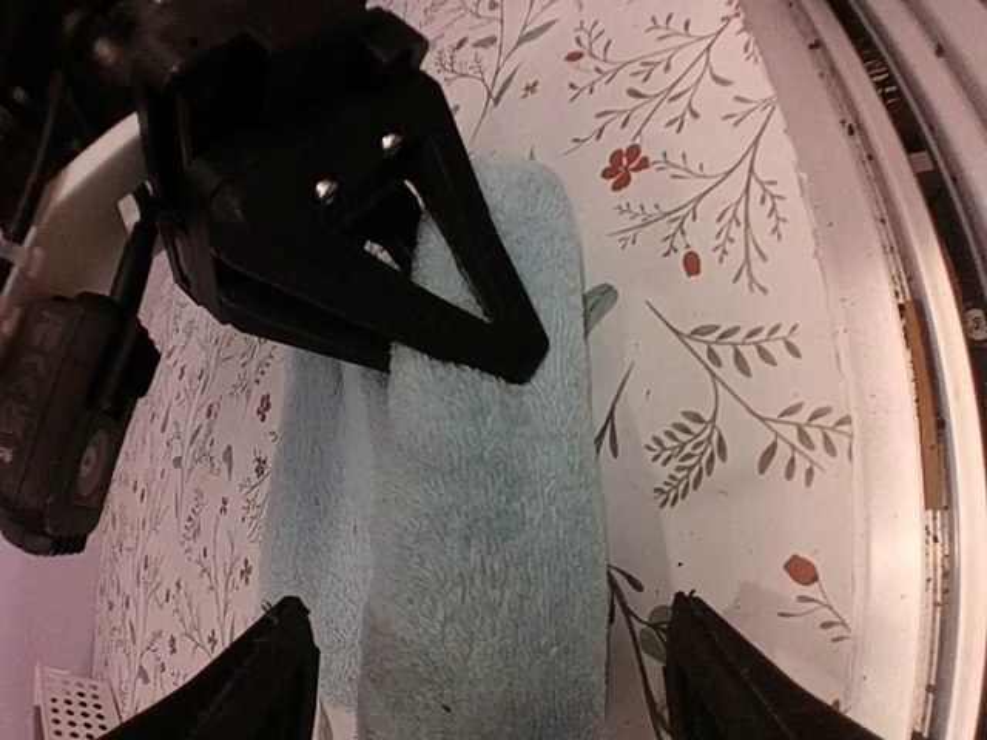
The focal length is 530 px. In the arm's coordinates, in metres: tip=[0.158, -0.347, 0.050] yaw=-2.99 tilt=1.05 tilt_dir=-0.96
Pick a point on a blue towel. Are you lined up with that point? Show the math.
Blue towel: pixel (434, 531)
Where the gripper would land, going straight down: (506, 626)
Offset right in the image: about -0.011 m
Offset up in the image: about 0.020 m
Image right, in the arm's axes = (cos(yaw), sin(yaw)) = (cos(-2.99), sin(-2.99)) = (-0.989, -0.151)
Image up, in the arm's axes = (-sin(yaw), cos(yaw)) = (0.151, -0.989)
Move = offset right * image right + offset up * image up = -0.011 * (-0.989, -0.151) + 0.020 * (0.151, -0.989) = (0.014, -0.018) m
Target = tip + move = (0.158, -0.347) + (0.014, -0.018) = (0.172, -0.365) m
Distance to move = sqrt(0.014^2 + (-0.018)^2) = 0.023 m
Lined up (within 0.02 m)? 0.023 >= 0.02, so no
